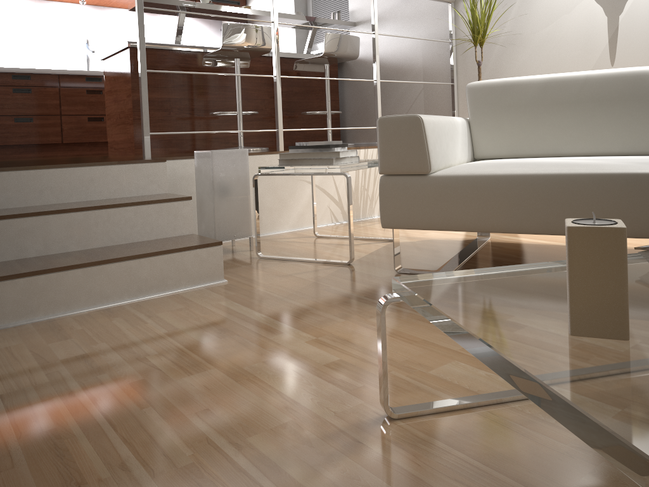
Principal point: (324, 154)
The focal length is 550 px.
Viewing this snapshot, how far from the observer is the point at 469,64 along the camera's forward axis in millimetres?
3914

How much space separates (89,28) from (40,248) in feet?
15.1

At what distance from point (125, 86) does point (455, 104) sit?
2365mm

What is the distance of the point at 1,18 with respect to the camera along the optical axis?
540 cm

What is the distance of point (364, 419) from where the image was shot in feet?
3.27

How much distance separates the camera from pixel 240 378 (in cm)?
119

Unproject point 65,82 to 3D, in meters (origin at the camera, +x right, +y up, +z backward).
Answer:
(-2.41, 0.67, -5.16)

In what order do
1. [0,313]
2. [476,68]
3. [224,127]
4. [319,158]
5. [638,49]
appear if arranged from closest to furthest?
1. [0,313]
2. [319,158]
3. [638,49]
4. [476,68]
5. [224,127]

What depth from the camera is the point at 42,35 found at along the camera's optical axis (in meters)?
5.61

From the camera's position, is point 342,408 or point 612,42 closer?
point 342,408

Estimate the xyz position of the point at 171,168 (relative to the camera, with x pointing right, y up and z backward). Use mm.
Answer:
(-742, -69, -2690)

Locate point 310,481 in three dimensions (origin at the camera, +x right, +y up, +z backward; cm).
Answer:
(-2, -48, -82)

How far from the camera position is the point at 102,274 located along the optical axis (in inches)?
69.8

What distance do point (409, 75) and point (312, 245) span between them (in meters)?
2.13

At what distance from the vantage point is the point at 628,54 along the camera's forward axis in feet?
10.0

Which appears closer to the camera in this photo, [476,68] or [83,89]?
[476,68]

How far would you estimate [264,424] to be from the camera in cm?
99

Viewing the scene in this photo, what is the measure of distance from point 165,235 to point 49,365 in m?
0.87

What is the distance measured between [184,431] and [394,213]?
3.55 ft

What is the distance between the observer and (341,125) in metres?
5.08

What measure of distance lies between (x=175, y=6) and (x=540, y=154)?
2726 millimetres

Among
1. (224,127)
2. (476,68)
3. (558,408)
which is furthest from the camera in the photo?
(224,127)

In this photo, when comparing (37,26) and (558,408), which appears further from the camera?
(37,26)
